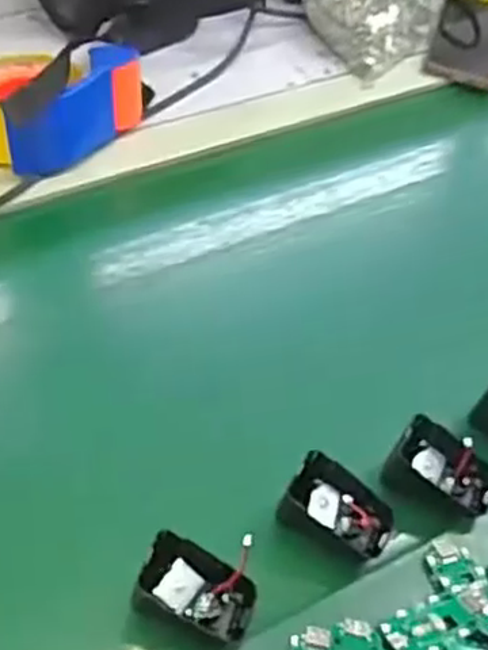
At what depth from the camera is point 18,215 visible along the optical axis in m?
0.689

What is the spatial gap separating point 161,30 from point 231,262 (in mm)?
346

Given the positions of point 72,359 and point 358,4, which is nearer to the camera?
point 72,359

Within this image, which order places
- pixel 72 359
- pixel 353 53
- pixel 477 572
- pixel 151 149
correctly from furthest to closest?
pixel 353 53
pixel 151 149
pixel 72 359
pixel 477 572

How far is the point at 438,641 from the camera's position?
47.0 centimetres

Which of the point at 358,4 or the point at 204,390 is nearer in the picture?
the point at 204,390

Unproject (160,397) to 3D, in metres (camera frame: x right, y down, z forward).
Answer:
(-0.070, 0.061, 0.696)

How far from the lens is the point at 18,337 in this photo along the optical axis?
0.674 meters

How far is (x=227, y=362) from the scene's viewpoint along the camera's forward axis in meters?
0.712

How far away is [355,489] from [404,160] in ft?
1.301

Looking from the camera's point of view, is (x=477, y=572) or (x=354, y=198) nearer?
(x=477, y=572)

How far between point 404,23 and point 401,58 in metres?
0.033

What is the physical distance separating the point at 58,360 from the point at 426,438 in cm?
30.0

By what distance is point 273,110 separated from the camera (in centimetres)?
85.6

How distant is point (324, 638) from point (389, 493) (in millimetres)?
125

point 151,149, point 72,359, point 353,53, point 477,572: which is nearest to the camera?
point 477,572

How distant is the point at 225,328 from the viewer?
2.331 feet

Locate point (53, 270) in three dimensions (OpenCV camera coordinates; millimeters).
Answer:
(-157, -45, 692)

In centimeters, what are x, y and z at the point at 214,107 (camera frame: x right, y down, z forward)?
(-3.1, -20.5, 84.3)

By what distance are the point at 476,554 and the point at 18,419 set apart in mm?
365

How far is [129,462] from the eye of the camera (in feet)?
2.287

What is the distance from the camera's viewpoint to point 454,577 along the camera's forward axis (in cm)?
50.7

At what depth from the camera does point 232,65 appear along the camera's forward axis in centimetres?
90.9
